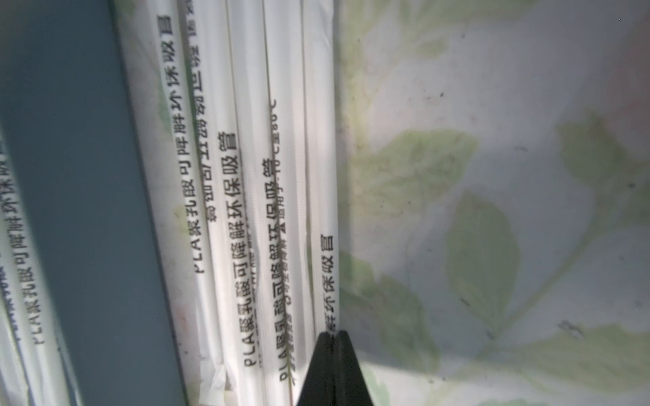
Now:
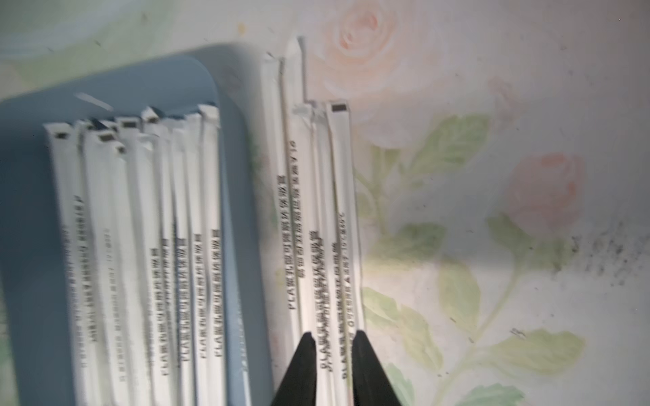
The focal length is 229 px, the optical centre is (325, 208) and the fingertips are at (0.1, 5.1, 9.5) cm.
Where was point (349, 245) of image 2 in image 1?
[289, 165]
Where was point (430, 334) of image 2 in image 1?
[425, 322]
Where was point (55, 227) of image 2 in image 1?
out of view
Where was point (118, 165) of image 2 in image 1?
out of view
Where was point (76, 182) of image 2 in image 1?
out of view
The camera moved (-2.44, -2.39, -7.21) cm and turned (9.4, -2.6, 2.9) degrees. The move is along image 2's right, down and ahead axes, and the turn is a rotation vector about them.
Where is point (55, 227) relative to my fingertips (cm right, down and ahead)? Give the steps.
Same point in image 1: out of view, so can't triangulate
Depth ≈ 18.9 cm
Right of the camera = (x - centre x) * depth / focal length = (55 - 325) * 18.9 / 229 = -22.3 cm
Down from the camera = (y - centre y) * depth / focal length = (227 - 208) * 18.9 / 229 = 1.6 cm
Offset = (right, down, depth) - fingertips = (-22.3, 1.6, 18.9) - (0.1, 5.1, 9.5) = (-22.4, -3.5, 9.4) cm
Would closing now pinch that exact spot? no
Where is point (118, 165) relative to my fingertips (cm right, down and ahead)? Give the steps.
Same point in image 1: out of view, so can't triangulate
Depth ≈ 18.2 cm
Right of the camera ≈ -16.6 cm
Down from the camera ≈ -3.2 cm
Offset = (right, down, depth) - fingertips = (-16.6, -3.2, 18.2) - (0.1, 5.1, 9.5) = (-16.7, -8.3, 8.7) cm
Would closing now pinch that exact spot? no
